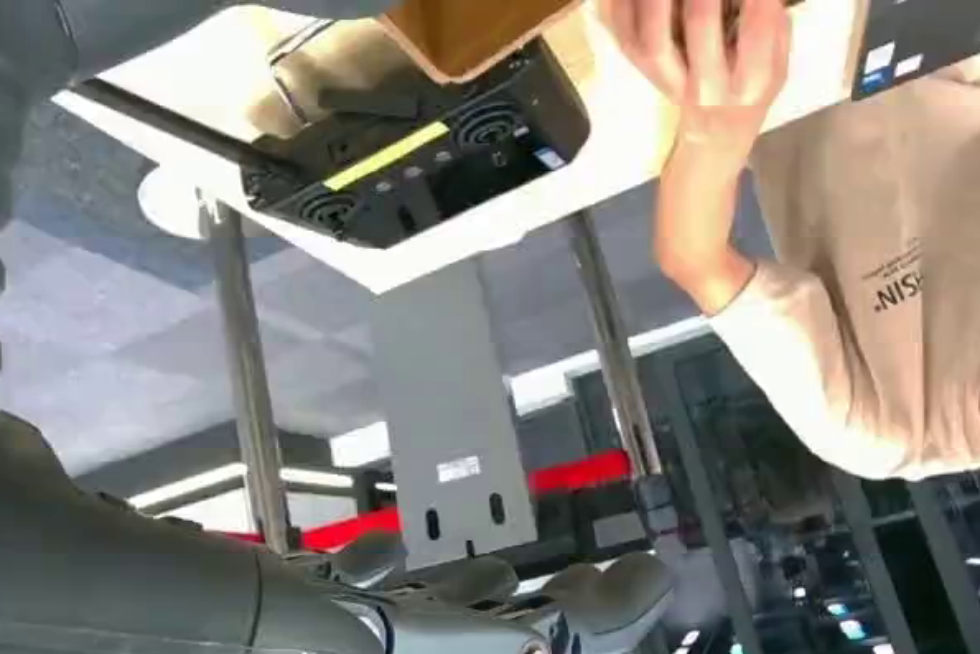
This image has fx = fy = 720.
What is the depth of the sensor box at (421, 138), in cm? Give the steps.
Actual size ≈ 18.7 cm
Endpoints: (261, 211), (564, 74)
Size in pixels = √((564 − 261)² + (211 − 74)²) = 333 px
Depth = focal length × actual size / size in pixels = 720 × 18.7 / 333 = 40.4 cm
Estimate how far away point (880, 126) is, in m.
0.731
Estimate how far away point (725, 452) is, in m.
3.541
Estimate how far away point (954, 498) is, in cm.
313.8
